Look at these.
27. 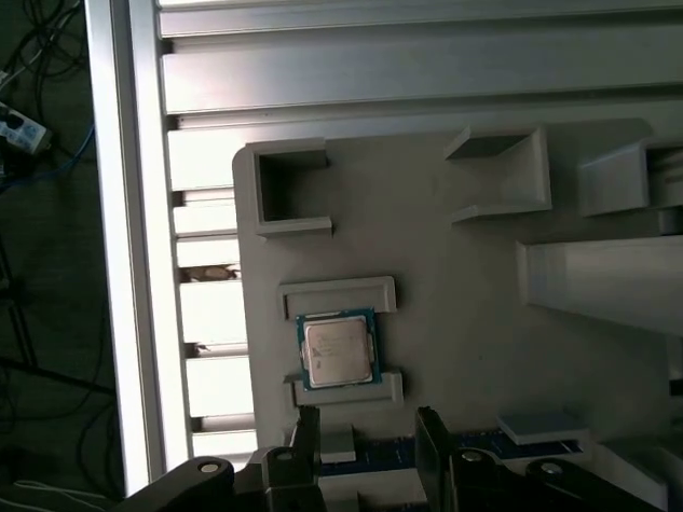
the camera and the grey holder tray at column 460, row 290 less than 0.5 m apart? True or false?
true
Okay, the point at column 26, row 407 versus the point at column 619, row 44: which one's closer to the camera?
the point at column 619, row 44
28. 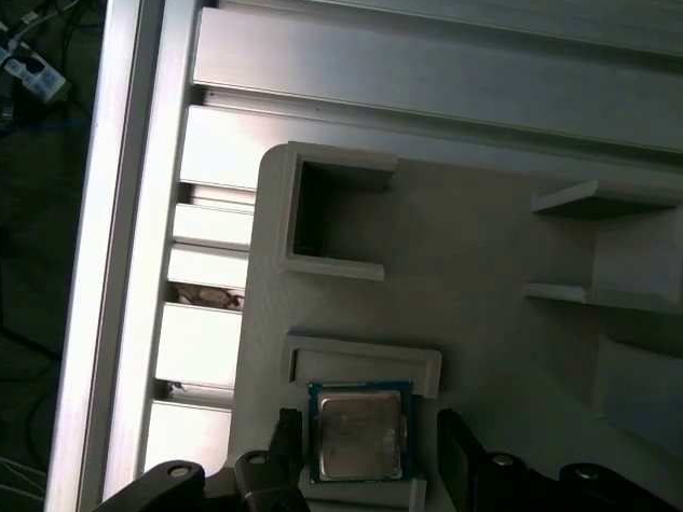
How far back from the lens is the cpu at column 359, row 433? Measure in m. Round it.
~0.15 m
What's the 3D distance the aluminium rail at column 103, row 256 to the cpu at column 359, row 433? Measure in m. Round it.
~0.12 m
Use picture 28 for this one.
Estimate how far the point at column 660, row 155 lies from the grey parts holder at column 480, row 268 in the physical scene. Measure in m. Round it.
~0.09 m
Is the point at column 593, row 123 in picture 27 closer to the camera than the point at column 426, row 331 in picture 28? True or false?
false
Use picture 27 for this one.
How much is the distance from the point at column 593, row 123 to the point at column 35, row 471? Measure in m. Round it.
~1.39 m
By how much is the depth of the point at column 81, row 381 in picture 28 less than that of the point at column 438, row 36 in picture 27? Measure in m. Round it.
0.06 m
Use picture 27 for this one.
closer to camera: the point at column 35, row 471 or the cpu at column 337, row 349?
the cpu at column 337, row 349
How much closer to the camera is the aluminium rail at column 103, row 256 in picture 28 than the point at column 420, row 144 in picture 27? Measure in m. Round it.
0.05 m
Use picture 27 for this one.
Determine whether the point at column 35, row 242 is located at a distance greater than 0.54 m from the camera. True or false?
true
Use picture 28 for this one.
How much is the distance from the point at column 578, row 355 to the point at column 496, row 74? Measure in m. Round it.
~0.12 m
